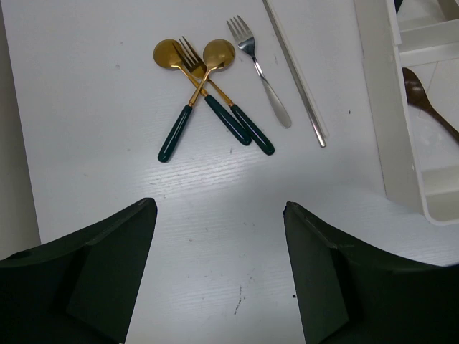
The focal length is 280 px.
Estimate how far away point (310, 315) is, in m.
0.100
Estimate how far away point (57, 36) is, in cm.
39.1
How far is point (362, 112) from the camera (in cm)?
36.2
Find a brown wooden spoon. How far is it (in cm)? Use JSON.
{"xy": [417, 96], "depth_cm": 34.4}
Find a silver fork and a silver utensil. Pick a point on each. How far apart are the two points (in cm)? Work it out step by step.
Silver fork: pixel (242, 35), depth ~ 36.8 cm
Silver utensil: pixel (313, 116), depth ~ 36.4 cm
Offset in the image plane ~ 14.1 cm
Depth offset = 36.8 - 36.4 = 0.4 cm
Total distance = sqrt(offset in the image plane**2 + depth offset**2) = sqrt(14.1**2 + 0.4**2) = 14.1 cm
